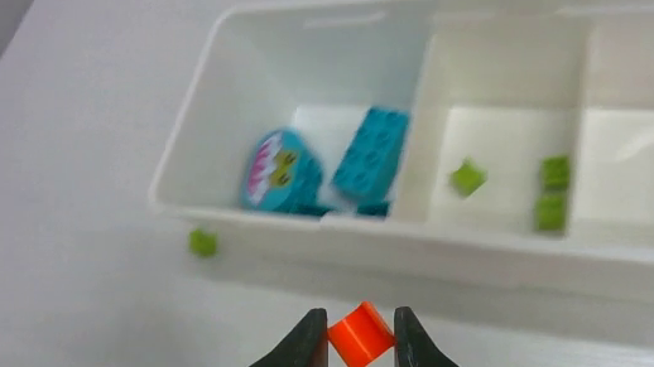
gripper aperture needed for the small orange lego? Answer: 0.6in
How far back from the lens is the small orange lego? Answer: 5.6in
How far is it from the lime green brick at [556, 168] over to the small orange lego at [361, 336]? Answer: 7.8in
